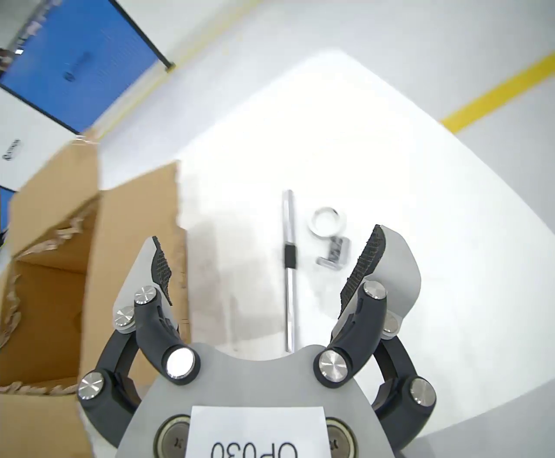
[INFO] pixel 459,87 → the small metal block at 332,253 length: 119.4cm.
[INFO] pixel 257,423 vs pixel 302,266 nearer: Pixel 257,423.
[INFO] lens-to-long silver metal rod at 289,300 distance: 26.9cm.
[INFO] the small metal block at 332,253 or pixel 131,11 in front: The small metal block at 332,253.
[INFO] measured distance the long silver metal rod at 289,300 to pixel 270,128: 31.7cm.
